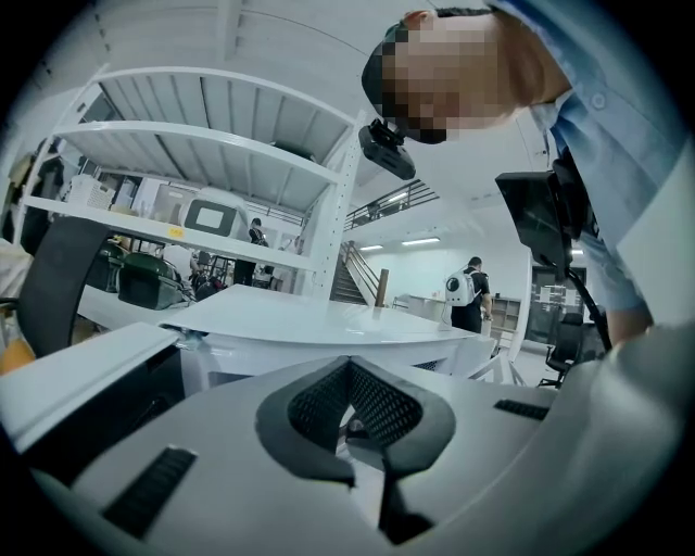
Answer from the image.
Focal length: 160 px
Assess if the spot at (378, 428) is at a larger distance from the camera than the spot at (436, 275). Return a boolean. False
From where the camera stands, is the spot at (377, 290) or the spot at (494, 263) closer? The spot at (494, 263).
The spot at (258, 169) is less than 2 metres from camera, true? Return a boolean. True
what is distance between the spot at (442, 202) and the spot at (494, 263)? 1.74 metres.
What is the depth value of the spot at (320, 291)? 0.67 metres.
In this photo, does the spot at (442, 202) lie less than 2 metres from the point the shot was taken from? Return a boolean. False
